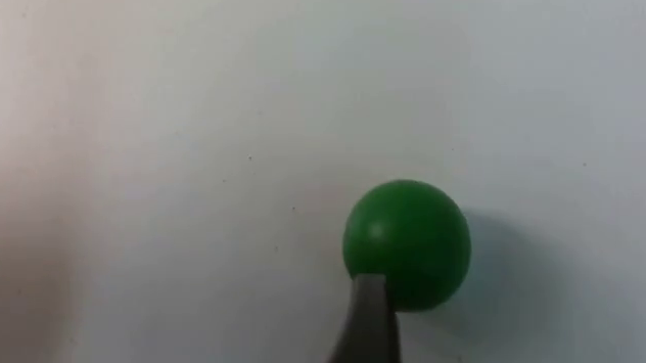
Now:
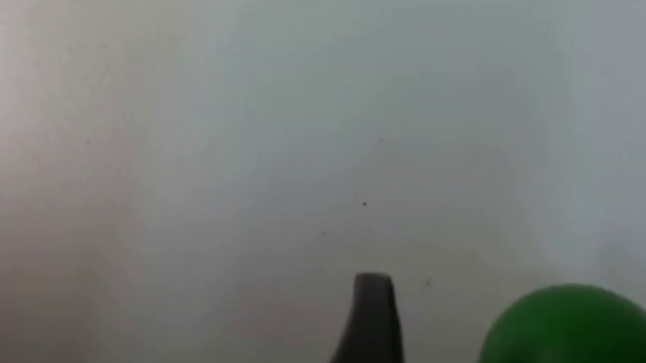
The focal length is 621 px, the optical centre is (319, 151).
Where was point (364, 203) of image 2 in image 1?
[257, 155]
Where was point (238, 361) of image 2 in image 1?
[175, 266]
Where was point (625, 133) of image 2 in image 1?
[430, 95]
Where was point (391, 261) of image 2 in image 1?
[276, 192]
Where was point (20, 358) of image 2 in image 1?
[23, 276]
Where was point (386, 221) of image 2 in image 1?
[272, 165]
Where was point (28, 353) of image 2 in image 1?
[28, 272]
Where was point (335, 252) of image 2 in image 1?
[238, 188]
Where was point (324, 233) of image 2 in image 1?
[230, 176]
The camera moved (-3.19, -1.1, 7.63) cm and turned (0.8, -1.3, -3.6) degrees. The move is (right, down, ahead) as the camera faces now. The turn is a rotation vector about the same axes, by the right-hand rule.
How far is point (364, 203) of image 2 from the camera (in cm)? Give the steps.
Match in image 1: (257, 155)
Lens distortion: small
Corrected for the turn = (257, 155) rotated by (-0.8, 1.3, 3.6) degrees = (271, 160)
Parallax in x = 271 - 364 = -93 px
Pixels from centre = 271 - 319 = -48 px
Depth = (focal length * move right - pixels from centre * move ahead) / parallax = (621 * (-3.19) - (-48) * 7.63) / (-93) = (-1980.99 - (-366.24)) / (-93) = -1614.75 / (-93) = 17.4 cm
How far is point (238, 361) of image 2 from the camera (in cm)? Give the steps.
Match in image 1: (175, 266)
Lens distortion: small
Corrected for the turn = (175, 266) rotated by (-0.8, 1.3, 3.6) degrees = (182, 266)
Parallax in y = 266 - 361 = -95 px
Pixels from centre = 266 - 151 = 115 px
Depth = (focal length * move down - pixels from centre * move ahead) / parallax = (621 * (-1.1) - 115 * 7.63) / (-95) = (-683.1 - 877.45) / (-95) = -1560.55 / (-95) = 16.4 cm
